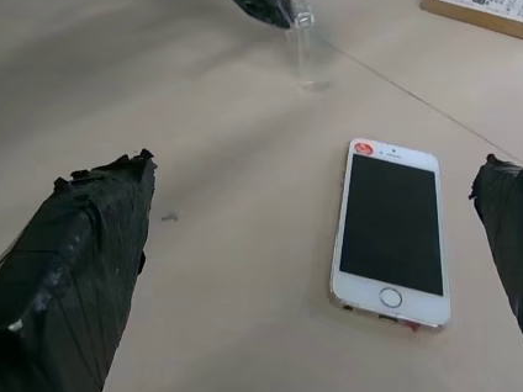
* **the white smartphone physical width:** 0.053m
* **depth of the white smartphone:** 0.232m
